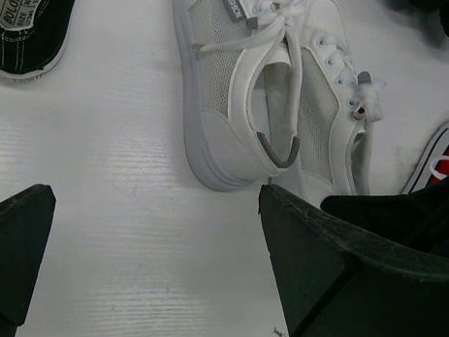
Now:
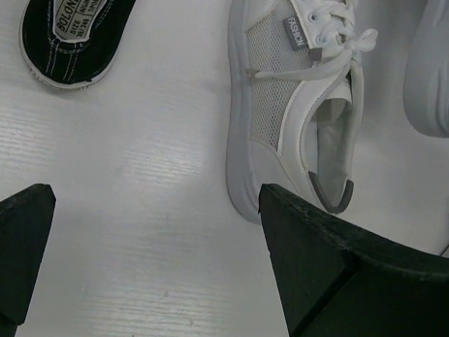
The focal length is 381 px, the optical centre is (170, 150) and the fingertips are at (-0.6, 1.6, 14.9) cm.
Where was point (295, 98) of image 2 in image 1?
[238, 66]
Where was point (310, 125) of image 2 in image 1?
[257, 91]
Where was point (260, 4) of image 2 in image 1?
out of view
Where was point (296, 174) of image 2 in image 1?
[247, 136]
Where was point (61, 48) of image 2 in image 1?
[7, 36]
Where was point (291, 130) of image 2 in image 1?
[238, 96]
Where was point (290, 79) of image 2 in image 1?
[233, 49]
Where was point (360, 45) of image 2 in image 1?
[291, 11]
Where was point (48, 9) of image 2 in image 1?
out of view
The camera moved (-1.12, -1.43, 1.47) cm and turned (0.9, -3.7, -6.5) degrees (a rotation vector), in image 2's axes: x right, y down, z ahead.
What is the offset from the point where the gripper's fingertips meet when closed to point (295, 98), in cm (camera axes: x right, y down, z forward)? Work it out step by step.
Match in image 1: (238, 66)
Lens distortion: small
Corrected for the turn = (238, 66) rotated by (-0.9, 3.7, 6.5) degrees = (272, 81)
Shift in x = 272 - 295 = -23 px
Pixels from centre = 272 - 170 = 102 px
Depth = (focal length * move right - pixels from centre * move ahead) / shift = (381 * (-1.12) - 102 * 1.47) / (-23) = (-426.72 - 149.94) / (-23) = -576.66 / (-23) = 25.1 cm
Right of the camera = (x - centre x) * depth / focal length = (295 - 170) * 25.1 / 381 = 8.2 cm
Down from the camera = (y - centre y) * depth / focal length = (98 - 150) * 25.1 / 381 = -3.4 cm
From the fingertips = (right, down, depth) - fingertips = (8.2, -3.4, 25.1) - (-0.6, 1.6, 14.9) = (8.8, -5.0, 10.2) cm
Between the fingers? no
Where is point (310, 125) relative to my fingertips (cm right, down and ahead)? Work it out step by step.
Match in image 1: (257, 91)
Lens distortion: small
Corrected for the turn = (257, 91) rotated by (-0.9, 3.7, 6.5) degrees = (289, 108)
Shift in x = 289 - 310 = -21 px
Pixels from centre = 289 - 170 = 119 px
Depth = (focal length * move right - pixels from centre * move ahead) / shift = (381 * (-1.12) - 119 * 1.47) / (-21) = (-426.72 - 174.93) / (-21) = -601.65 / (-21) = 28.6 cm
Right of the camera = (x - centre x) * depth / focal length = (310 - 170) * 28.6 / 381 = 10.5 cm
Down from the camera = (y - centre y) * depth / focal length = (125 - 150) * 28.6 / 381 = -1.9 cm
From the fingertips = (right, down, depth) - fingertips = (10.5, -1.9, 28.6) - (-0.6, 1.6, 14.9) = (11.1, -3.5, 13.7) cm
Between the fingers? no
